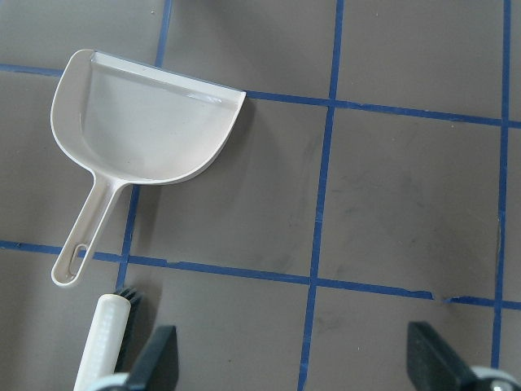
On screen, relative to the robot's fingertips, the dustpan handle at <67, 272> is higher.
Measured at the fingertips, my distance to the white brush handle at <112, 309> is 330 millimeters.
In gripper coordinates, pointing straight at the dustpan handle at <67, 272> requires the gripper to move down.
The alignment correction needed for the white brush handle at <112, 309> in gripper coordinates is 182 millimeters to the left and 94 millimeters down.
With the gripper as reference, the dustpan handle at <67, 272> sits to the left.
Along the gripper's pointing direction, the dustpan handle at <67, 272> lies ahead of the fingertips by 277 millimeters.
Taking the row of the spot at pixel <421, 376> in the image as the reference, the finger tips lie above it.
